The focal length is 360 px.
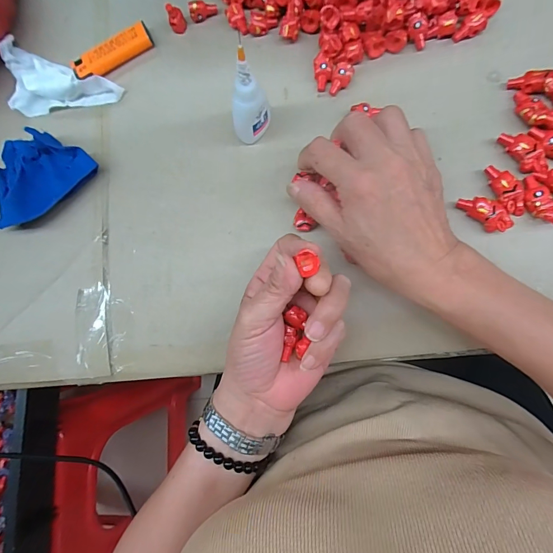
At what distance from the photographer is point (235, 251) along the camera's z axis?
301 millimetres

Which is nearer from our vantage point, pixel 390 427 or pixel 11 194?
pixel 390 427

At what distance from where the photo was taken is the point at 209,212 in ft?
1.013

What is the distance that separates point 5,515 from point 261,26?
0.674m

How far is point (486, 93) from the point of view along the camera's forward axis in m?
0.291

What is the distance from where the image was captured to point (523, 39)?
11.58 inches

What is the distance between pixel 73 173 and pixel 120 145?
0.049 metres

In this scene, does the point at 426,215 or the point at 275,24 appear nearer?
the point at 426,215

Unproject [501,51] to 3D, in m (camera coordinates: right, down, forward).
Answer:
(0.186, -0.186, 0.296)

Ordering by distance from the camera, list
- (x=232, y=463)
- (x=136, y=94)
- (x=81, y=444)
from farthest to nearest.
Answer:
1. (x=81, y=444)
2. (x=136, y=94)
3. (x=232, y=463)

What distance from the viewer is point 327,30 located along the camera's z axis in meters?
0.304

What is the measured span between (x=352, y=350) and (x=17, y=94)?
1.308 ft

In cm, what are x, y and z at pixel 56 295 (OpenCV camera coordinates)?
(-19.6, 1.7, 31.9)

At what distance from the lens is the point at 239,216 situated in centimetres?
30.6

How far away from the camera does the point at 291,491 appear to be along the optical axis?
0.706 ft

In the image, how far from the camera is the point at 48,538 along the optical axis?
53.0 cm

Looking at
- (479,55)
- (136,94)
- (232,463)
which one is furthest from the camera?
(136,94)

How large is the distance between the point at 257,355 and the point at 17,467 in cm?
45.5

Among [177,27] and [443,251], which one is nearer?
[443,251]

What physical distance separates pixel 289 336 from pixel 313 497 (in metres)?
0.098

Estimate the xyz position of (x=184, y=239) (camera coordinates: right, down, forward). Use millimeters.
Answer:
(-79, -32, 310)

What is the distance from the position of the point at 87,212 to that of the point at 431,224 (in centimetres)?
29.0

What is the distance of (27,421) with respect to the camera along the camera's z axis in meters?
0.494
